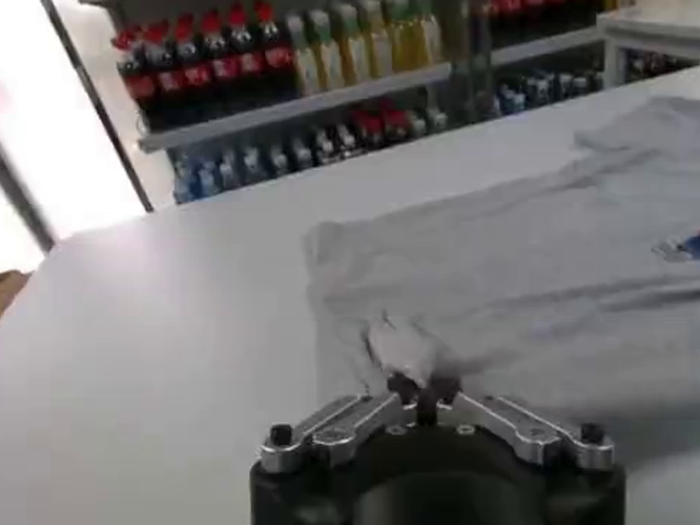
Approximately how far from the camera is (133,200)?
6.754 feet

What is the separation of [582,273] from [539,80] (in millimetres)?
1342

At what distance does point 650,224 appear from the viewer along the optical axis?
0.38m

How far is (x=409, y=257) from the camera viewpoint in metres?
0.41

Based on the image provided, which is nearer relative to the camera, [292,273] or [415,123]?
[292,273]

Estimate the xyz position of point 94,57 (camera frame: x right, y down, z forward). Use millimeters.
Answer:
(-875, -706, 1710)

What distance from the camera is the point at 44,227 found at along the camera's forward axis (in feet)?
6.64

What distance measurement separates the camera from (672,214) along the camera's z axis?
382 mm

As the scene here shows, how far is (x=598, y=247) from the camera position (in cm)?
36.5

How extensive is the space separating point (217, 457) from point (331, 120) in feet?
4.70

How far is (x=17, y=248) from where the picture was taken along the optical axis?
6.829 feet

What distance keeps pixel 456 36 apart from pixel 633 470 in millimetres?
1293

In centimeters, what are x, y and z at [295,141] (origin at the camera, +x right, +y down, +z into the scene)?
(-17.0, -38.8, 154.6)

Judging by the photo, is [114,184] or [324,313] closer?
[324,313]

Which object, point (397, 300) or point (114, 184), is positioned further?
point (114, 184)

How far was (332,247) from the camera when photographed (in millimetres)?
458

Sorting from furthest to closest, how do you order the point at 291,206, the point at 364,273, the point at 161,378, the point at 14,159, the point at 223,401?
the point at 14,159, the point at 291,206, the point at 364,273, the point at 161,378, the point at 223,401

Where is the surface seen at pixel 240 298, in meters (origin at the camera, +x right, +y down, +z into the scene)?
(-0.095, 0.032, 0.421)

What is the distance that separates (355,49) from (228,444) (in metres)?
1.24

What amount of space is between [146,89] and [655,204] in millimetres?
1245

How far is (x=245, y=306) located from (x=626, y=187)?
0.38 meters

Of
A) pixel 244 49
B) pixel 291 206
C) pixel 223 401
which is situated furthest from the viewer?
pixel 244 49

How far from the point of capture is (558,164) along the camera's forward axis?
510 mm
